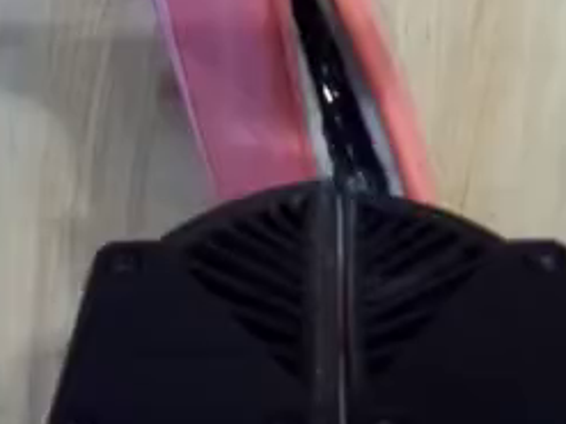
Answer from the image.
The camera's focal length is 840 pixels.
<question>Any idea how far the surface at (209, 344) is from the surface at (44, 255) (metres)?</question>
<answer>0.261 metres</answer>
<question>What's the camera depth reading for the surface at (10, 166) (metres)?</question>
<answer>0.366 metres</answer>
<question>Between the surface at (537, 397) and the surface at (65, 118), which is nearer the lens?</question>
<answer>the surface at (537, 397)</answer>
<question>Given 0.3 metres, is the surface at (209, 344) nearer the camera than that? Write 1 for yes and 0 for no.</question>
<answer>1</answer>
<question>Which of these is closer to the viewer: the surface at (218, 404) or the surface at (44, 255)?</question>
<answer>the surface at (218, 404)</answer>
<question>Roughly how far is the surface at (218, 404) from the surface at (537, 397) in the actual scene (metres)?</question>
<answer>0.046 metres</answer>
